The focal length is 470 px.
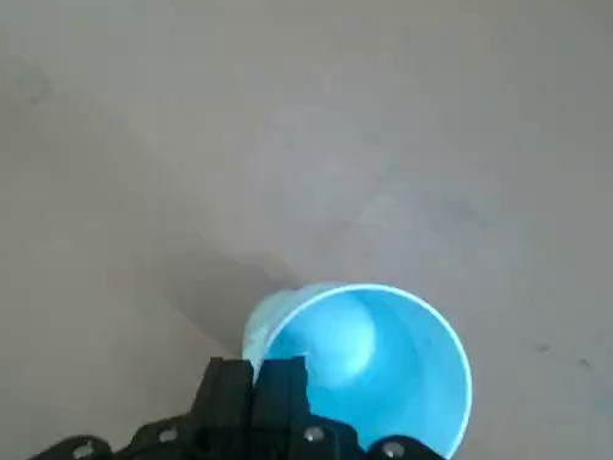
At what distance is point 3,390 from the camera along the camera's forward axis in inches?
14.75

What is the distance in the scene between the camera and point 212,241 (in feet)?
1.235

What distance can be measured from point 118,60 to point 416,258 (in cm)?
29.1

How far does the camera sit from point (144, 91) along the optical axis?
381mm

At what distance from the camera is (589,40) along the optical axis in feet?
1.235

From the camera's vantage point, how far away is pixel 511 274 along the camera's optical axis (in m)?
0.372

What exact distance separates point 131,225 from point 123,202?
0.020 meters

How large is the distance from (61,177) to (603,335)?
0.451m

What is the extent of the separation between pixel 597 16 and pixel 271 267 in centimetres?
32.3

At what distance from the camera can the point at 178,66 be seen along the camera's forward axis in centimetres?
38.1

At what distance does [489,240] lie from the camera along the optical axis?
0.374 m

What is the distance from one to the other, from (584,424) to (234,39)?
0.410 metres

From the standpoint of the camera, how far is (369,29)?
14.94 inches

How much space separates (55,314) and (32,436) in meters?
0.102

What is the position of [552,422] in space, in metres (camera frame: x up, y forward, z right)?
(-0.150, 0.368, 0.191)

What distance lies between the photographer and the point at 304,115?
1.242ft

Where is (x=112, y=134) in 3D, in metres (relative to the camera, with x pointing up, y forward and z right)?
(0.079, 0.380, -0.160)

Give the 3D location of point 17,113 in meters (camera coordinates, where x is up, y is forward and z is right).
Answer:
(0.097, 0.382, -0.242)
